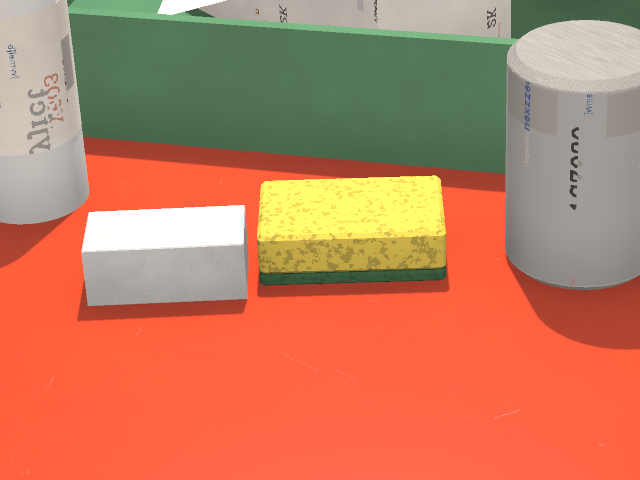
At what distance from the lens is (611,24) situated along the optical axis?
87.4 centimetres

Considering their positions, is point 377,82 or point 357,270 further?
point 377,82

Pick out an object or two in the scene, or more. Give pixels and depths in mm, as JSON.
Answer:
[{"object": "can", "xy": [574, 154], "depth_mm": 838}, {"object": "block", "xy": [166, 255], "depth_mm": 870}]

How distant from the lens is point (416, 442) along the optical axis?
780 millimetres

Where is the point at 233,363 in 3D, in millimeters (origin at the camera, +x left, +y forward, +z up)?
(39, 837, -56)

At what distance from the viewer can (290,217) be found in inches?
35.23

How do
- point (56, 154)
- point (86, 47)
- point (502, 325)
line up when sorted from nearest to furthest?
point (502, 325)
point (56, 154)
point (86, 47)

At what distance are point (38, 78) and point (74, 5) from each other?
28.6 centimetres

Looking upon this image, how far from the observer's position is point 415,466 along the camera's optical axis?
2.512ft

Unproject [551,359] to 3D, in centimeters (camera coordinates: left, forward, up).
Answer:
(-10.4, 82.9, -5.4)

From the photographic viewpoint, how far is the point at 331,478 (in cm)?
76.1

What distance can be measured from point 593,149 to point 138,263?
0.218 m

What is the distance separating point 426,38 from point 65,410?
283 mm

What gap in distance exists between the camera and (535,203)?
2.827 ft

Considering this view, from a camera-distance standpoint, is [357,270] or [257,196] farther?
[257,196]

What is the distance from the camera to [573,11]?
1.154 metres

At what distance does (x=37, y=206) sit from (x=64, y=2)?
0.107m

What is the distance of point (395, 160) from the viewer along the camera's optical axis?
995mm
